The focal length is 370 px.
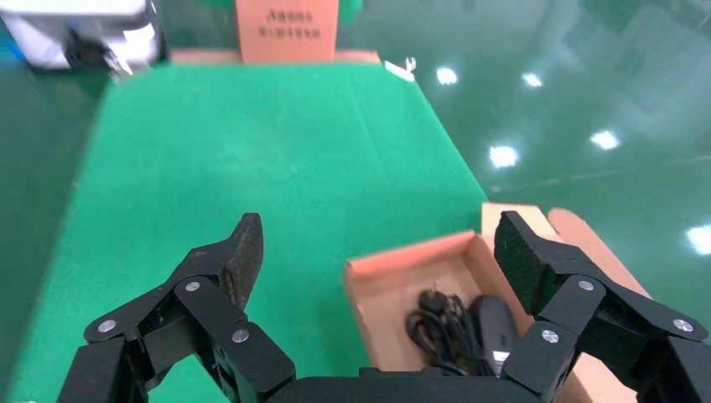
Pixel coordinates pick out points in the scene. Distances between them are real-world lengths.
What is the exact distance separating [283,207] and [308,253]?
0.08 metres

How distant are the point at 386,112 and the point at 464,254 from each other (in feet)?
1.10

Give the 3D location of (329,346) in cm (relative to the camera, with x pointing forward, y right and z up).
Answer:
(39.9, -3.1, -15.4)

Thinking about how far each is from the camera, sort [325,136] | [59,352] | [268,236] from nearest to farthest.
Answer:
[59,352] < [268,236] < [325,136]

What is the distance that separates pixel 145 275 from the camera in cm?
42.5

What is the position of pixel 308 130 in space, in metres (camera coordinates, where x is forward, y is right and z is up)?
(0.633, -0.086, 0.130)

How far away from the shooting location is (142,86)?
2.137 ft

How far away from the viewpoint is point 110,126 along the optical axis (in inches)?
22.78

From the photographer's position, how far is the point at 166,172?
0.53 meters

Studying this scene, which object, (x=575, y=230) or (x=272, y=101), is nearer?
(x=575, y=230)

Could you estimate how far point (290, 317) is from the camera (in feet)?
1.36

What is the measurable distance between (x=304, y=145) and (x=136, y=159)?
0.25 metres

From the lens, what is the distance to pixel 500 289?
1.431 ft

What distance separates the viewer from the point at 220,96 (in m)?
0.66

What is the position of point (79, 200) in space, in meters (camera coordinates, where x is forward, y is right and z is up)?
(0.481, -0.370, 0.007)

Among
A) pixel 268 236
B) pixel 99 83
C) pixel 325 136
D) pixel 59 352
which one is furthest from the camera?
pixel 99 83

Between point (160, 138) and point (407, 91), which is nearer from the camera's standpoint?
point (160, 138)

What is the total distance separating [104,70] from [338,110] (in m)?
1.86

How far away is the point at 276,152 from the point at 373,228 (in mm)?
206

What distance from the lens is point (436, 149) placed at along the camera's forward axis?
0.65 m

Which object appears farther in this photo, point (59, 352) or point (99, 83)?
point (99, 83)

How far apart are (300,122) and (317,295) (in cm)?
33.2

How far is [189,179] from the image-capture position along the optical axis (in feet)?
1.73
